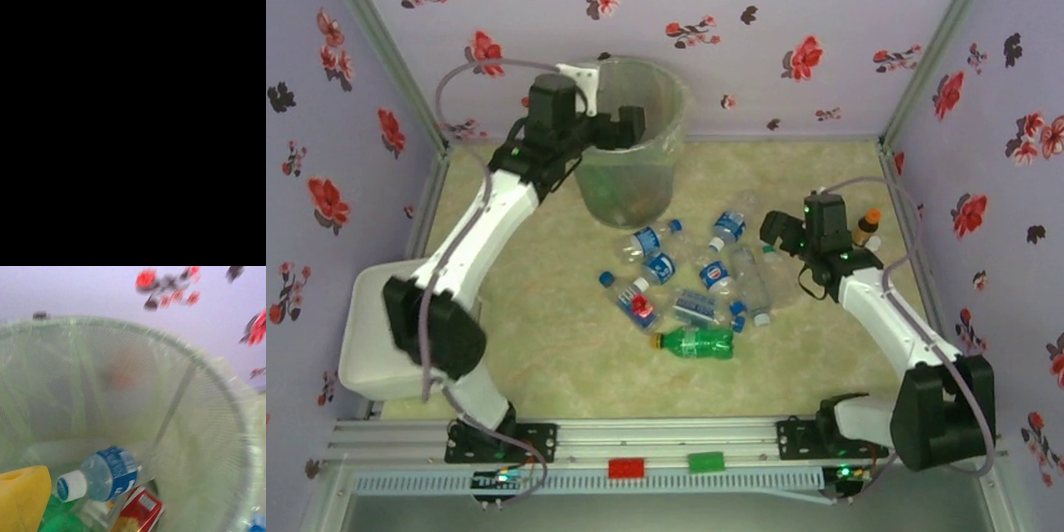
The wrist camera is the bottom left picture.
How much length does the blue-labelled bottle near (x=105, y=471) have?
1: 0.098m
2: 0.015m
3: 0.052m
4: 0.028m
1: 0.098m
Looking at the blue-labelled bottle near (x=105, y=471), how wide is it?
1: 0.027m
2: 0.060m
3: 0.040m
2: 0.060m
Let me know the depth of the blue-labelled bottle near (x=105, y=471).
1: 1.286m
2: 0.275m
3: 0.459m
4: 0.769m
2: 0.275m
